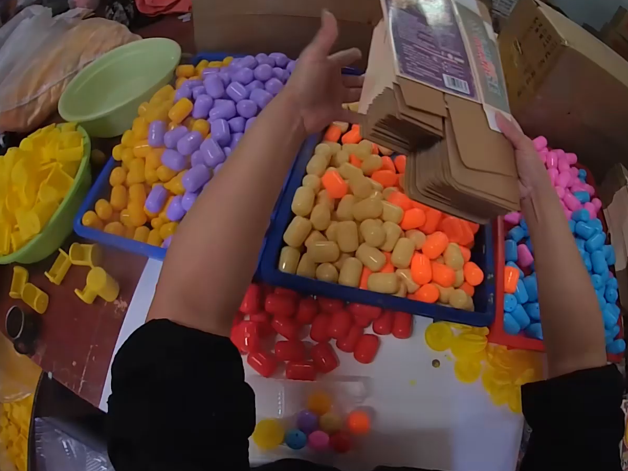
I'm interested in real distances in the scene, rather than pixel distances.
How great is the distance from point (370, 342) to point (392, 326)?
0.047 meters

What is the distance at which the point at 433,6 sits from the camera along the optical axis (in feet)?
1.009

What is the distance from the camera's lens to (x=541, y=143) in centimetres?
63.6

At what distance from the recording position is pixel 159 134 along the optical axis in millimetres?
499

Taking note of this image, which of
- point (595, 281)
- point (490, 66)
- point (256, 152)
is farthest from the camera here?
point (595, 281)

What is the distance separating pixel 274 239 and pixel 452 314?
292mm

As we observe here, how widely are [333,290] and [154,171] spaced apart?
37.8 centimetres

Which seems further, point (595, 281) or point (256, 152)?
point (595, 281)

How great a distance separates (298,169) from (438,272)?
0.288 metres

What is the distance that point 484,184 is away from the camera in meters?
0.302

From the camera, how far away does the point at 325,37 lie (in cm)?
26.9

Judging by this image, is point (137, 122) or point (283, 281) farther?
point (137, 122)

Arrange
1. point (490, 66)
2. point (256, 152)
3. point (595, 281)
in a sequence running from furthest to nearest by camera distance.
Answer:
1. point (595, 281)
2. point (490, 66)
3. point (256, 152)

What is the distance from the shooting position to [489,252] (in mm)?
490

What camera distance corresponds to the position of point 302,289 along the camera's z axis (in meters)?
0.472

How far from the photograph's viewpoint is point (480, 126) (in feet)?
1.012

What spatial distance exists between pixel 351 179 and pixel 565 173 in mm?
534

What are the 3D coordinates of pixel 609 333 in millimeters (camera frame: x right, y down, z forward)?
(562, 182, 399)

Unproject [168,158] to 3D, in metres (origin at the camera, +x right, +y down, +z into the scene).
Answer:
(-0.251, -0.133, 0.503)

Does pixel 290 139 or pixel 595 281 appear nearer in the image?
pixel 290 139

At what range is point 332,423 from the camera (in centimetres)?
38.6

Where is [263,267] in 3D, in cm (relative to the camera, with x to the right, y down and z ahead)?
(-7.4, 4.5, 46.4)

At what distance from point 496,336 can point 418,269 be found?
0.181 meters
